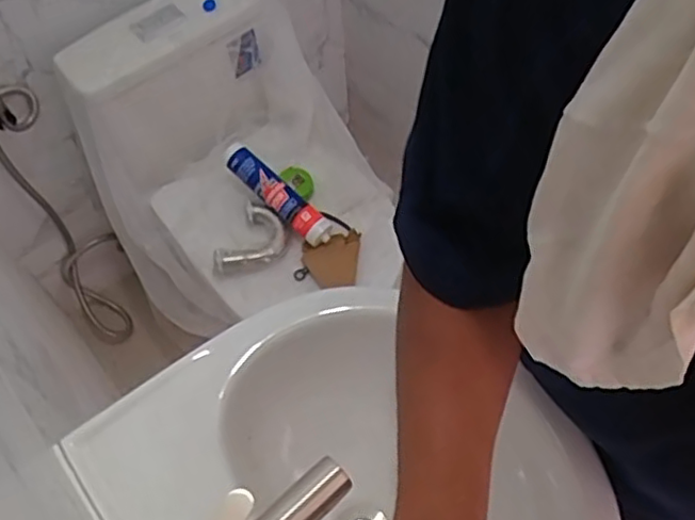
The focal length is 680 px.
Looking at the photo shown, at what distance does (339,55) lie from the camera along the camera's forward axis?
1.550 meters

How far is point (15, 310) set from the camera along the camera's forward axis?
132.4 centimetres

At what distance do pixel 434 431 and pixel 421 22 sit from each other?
3.152 feet

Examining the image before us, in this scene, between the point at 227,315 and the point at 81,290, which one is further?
the point at 81,290

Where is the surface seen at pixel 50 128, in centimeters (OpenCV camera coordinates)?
(-51.4, -22.8, 118.3)

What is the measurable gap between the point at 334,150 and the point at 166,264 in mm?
362

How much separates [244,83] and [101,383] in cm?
71.5

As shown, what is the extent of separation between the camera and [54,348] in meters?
1.398

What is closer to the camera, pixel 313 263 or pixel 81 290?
pixel 313 263

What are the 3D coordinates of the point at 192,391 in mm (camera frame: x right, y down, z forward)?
(-138, 117, 607)

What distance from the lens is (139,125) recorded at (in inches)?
43.38

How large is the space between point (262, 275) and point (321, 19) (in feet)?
2.062

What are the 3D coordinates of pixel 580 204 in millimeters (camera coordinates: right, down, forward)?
(96, -23, 282)

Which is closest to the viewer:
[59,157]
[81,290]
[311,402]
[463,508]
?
[463,508]

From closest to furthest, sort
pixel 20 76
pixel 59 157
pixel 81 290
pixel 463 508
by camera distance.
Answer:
pixel 463 508 < pixel 20 76 < pixel 59 157 < pixel 81 290

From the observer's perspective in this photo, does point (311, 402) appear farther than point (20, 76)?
No

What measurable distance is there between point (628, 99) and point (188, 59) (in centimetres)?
95.6

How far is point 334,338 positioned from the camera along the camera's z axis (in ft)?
2.143

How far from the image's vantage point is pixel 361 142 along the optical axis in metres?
1.603

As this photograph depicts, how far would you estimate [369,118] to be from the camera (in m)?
1.552

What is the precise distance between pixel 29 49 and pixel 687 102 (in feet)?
3.467

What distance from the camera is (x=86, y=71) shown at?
102.6 centimetres

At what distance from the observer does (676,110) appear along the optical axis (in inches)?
8.72
